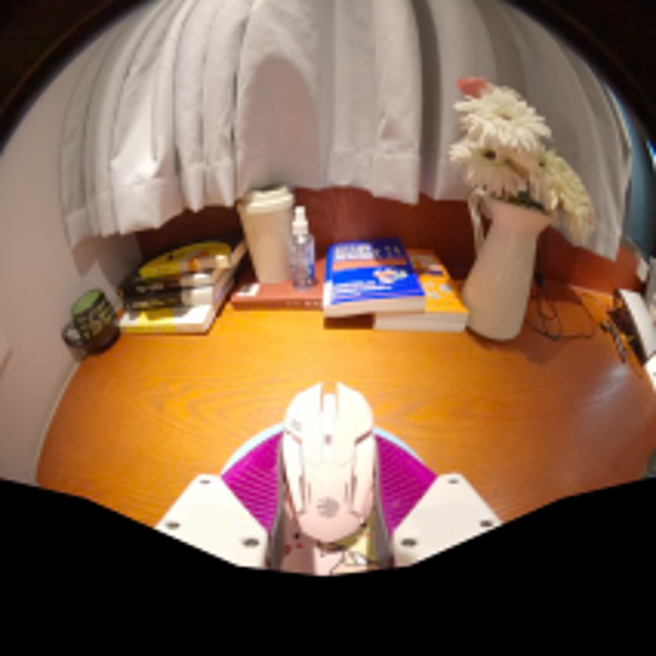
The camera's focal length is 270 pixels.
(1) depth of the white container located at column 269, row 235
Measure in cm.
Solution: 39.8 centimeters
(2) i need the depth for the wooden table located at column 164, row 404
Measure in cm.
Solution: 29.8 centimeters
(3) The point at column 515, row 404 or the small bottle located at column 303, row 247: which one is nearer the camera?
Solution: the point at column 515, row 404
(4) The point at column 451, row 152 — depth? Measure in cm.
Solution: 25.5 centimeters
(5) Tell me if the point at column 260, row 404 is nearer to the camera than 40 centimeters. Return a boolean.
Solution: true
